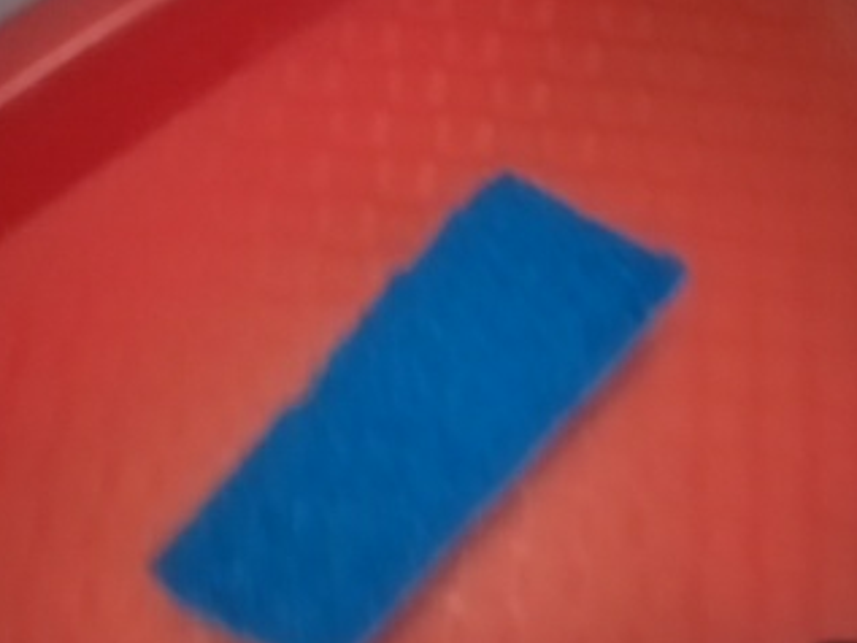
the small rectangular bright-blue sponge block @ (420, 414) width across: 1.1 inches
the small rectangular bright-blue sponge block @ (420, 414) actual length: 2.9 inches
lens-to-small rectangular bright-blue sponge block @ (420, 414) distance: 4.6 inches
